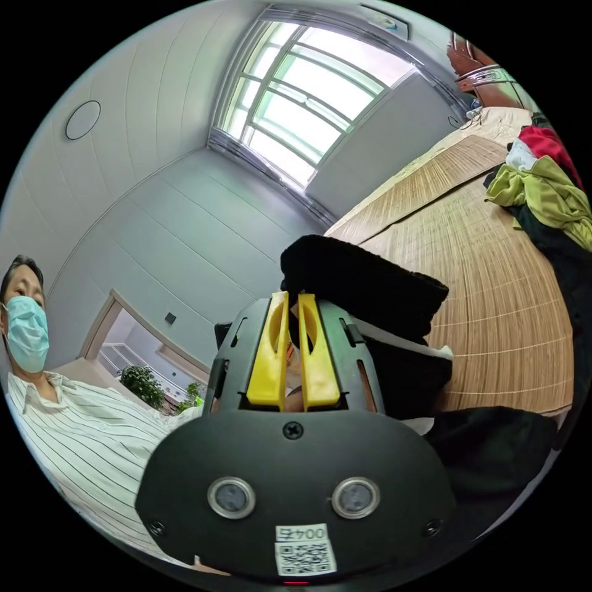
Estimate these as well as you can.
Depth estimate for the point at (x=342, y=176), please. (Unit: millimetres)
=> 2035
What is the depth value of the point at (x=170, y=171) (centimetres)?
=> 188.2
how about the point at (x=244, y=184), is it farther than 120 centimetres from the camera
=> yes
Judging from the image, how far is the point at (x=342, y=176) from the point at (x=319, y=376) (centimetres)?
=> 273.3
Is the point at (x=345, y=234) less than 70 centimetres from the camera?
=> no
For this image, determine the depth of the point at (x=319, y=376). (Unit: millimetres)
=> 67
